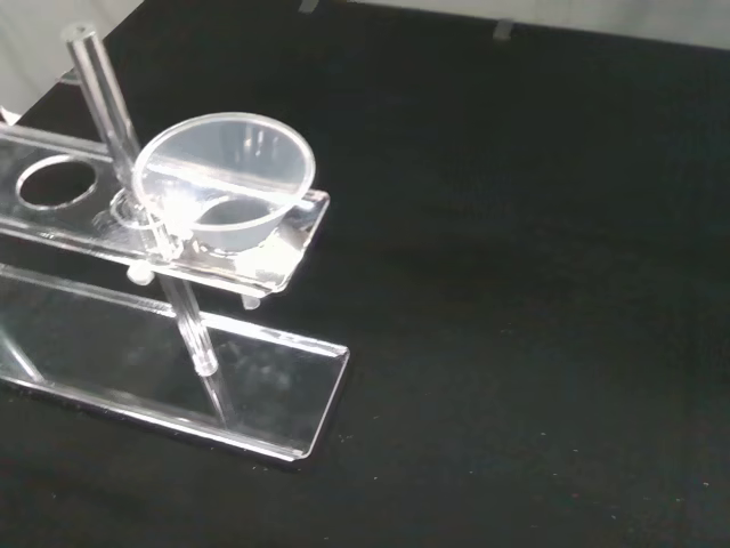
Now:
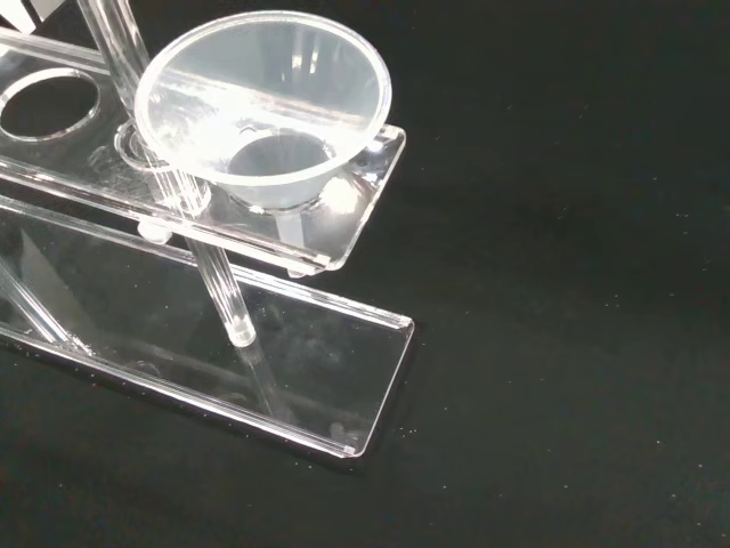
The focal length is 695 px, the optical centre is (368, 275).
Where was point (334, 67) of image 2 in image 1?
[274, 151]
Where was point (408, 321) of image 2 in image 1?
[344, 349]
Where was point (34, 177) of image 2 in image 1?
[50, 236]
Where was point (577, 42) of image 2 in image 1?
[478, 126]
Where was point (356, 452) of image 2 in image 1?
[303, 454]
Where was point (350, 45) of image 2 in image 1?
[285, 135]
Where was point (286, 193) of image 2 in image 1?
[241, 237]
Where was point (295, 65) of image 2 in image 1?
[246, 150]
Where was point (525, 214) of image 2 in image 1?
[438, 262]
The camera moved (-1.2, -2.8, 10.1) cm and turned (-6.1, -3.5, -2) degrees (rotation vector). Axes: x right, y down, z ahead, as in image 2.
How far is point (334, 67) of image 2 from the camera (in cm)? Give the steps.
Same point in image 1: (274, 151)
Lens distortion: small
Without the rotation = (274, 151) rotated by (6.1, 3.5, 2) degrees = (321, 71)
Disparity in x = 321 - 334 = -13 px
Pixels from centre = 321 - 368 = -47 px
Depth = (focal length × move right - pixels from centre × move ahead) / disparity = (695 × (-1.2) - (-47) × 10.1) / (-13) = (-834 - (-474.7)) / (-13) = -359.3 / (-13) = 27.6 cm
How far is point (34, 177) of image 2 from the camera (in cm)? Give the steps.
Same point in image 1: (50, 236)
Lens distortion: small
Without the rotation = (50, 236) rotated by (6.1, 3.5, 2) degrees = (99, 153)
Disparity in x = 99 - 34 = 65 px
Pixels from centre = 99 - 368 = -269 px
Depth = (focal length × move right - pixels from centre × move ahead) / disparity = (695 × (-1.2) - (-269) × 10.1) / 65 = (-834 - (-2716.9)) / 65 = 1882.9 / 65 = 29.0 cm
